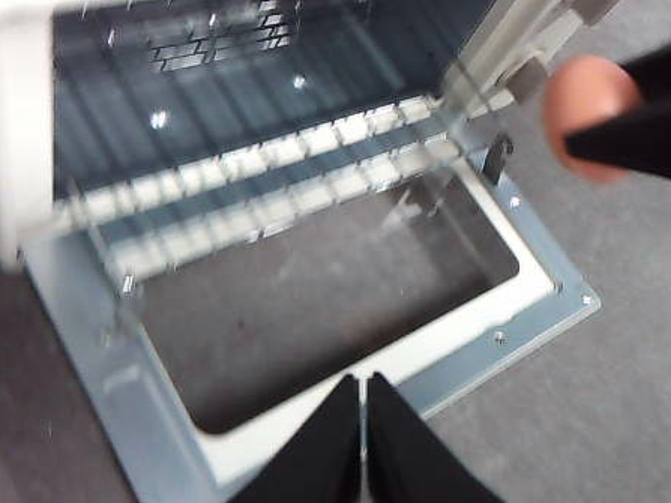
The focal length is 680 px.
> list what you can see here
framed panel, dark compartment, metal bars, black gripper fingers, rounded orange-pink object, grey surface
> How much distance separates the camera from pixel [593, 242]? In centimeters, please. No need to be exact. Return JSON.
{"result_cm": 52}
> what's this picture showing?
A close-up wrist view of black gripper fingers over a blue-grey and white framed panel with a see-through rectangular middle, next to a dark compartment with metal bars.
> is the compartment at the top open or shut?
It's open.
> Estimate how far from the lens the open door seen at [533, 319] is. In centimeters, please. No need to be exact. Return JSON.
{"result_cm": 41}
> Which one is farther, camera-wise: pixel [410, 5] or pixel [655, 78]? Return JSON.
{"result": "pixel [410, 5]"}
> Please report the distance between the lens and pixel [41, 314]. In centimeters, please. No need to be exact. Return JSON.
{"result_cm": 36}
